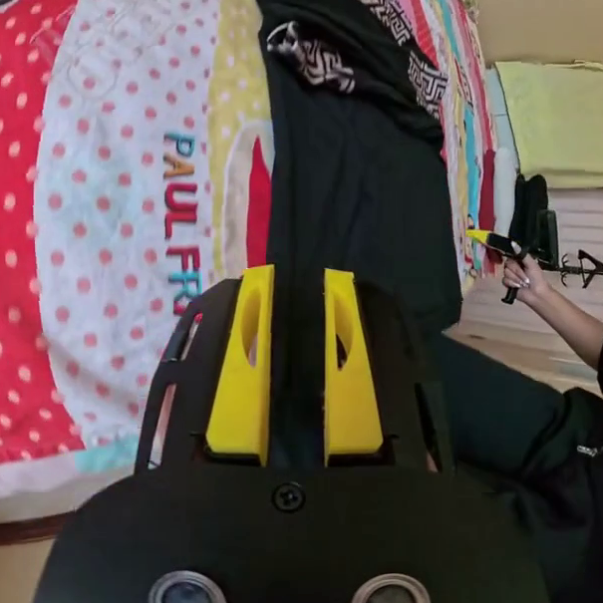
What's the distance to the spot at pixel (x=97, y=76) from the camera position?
116 millimetres
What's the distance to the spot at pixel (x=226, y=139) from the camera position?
193 millimetres
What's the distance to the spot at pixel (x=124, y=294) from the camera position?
158 millimetres
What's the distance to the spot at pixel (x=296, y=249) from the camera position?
243 millimetres
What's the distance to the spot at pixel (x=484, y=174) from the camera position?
790 millimetres
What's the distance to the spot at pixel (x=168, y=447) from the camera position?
61 millimetres
